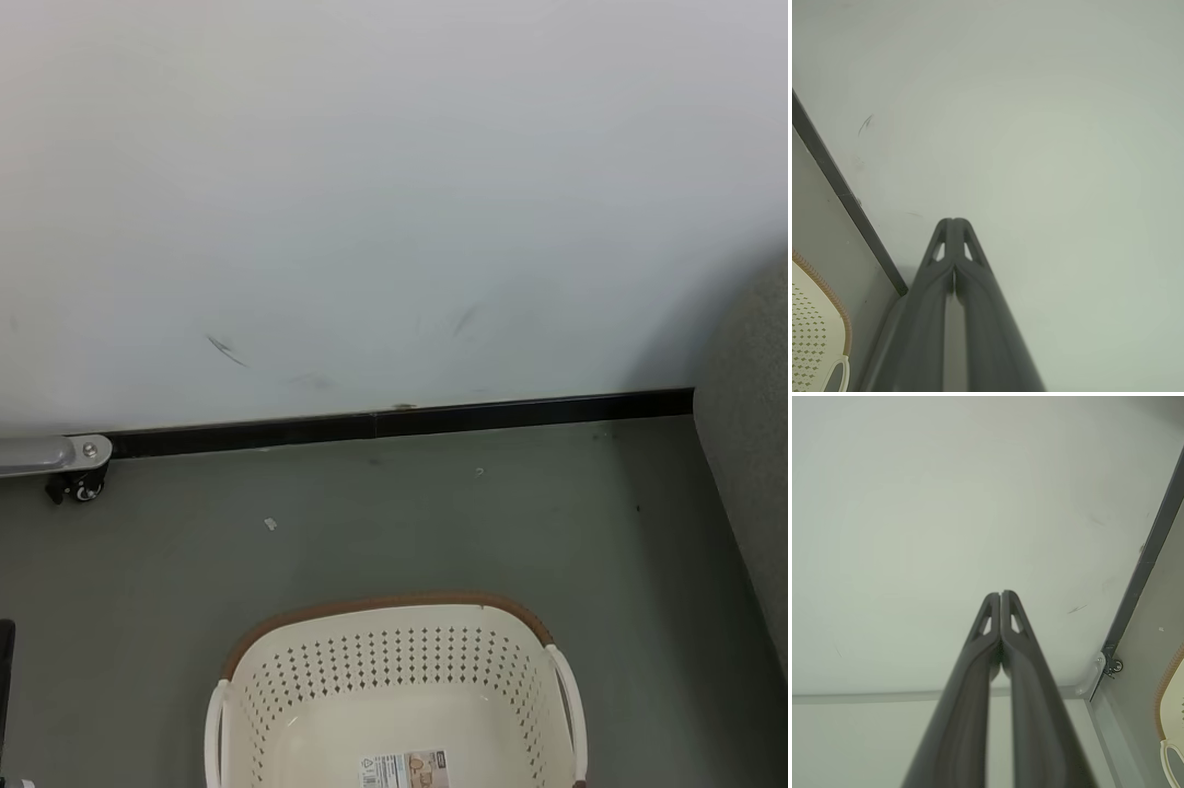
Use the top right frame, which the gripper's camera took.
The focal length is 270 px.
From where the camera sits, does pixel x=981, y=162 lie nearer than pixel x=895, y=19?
no
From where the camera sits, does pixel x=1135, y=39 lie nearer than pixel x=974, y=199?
yes
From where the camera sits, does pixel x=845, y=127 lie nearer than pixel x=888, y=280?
yes
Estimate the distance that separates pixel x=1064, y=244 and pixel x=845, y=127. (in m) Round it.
around 0.63 m
